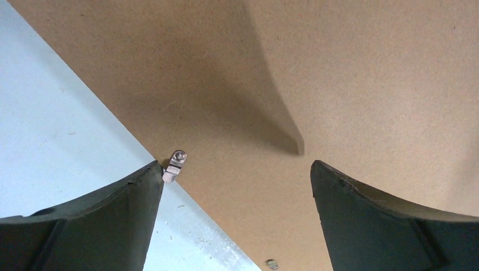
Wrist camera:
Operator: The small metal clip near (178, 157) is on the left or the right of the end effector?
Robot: left
